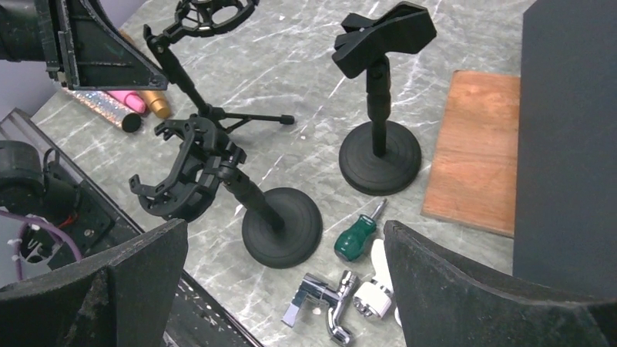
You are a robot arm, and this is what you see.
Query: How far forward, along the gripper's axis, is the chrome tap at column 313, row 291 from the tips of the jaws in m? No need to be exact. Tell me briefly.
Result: Around 0.08 metres forward.
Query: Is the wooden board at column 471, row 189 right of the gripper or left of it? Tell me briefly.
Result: The wooden board? right.
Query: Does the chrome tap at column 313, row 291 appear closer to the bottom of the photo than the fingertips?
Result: Yes.
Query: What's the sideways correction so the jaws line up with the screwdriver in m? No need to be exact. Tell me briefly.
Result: For the screwdriver: 0.07 metres to the right.
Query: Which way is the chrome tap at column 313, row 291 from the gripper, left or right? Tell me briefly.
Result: From what I can see, right.
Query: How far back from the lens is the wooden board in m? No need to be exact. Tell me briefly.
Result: Somewhere near 0.41 metres.
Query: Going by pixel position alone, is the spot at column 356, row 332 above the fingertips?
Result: No.
